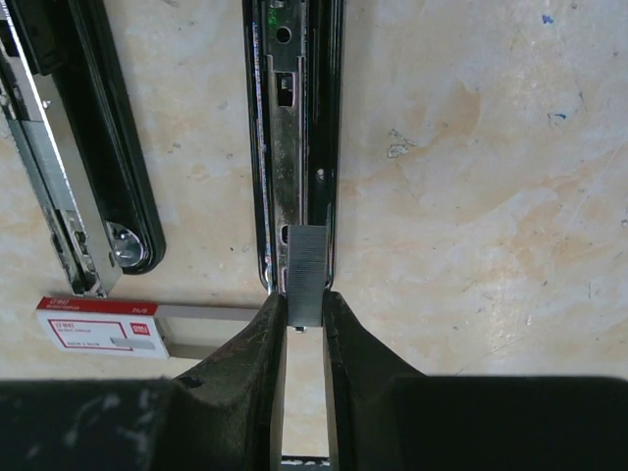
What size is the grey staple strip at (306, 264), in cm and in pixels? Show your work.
Real size ≈ 3.3 cm
Edge pixels: (303, 325), (308, 225)
Apparent size = sqrt((308 - 303)^2 + (325 - 225)^2) = 100 px
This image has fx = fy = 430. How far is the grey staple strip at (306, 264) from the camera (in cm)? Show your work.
Distance from the camera = focal length * real size / apparent size = 430 * 3.3 / 100 = 14.2 cm
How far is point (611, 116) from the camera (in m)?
0.149
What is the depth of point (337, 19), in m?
0.125
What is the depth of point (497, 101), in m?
0.150
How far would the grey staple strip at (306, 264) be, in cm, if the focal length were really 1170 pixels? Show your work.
Distance from the camera = focal length * real size / apparent size = 1170 * 3.3 / 100 = 38.6 cm
